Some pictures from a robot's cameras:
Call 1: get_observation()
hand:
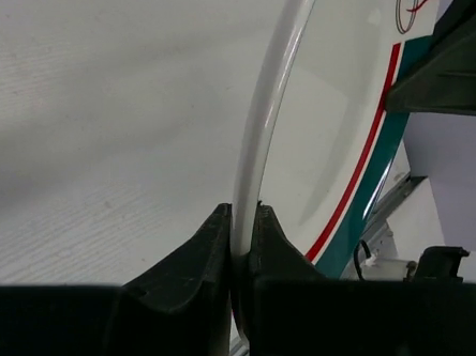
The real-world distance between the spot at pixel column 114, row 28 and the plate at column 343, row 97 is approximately 27.8 cm.
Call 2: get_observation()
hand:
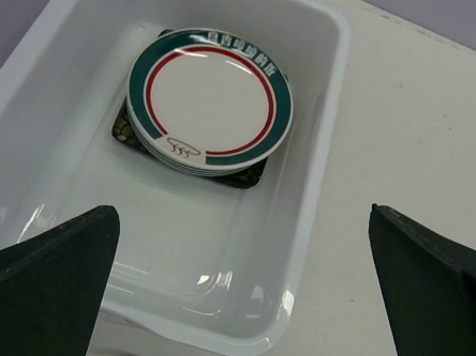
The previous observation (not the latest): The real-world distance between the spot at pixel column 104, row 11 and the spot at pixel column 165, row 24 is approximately 6.6 cm.
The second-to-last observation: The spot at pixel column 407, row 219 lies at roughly 76.8 cm from the camera.
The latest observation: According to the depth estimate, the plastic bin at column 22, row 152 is 42.7 cm from the camera.
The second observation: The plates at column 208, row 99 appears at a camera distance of 51.9 cm.
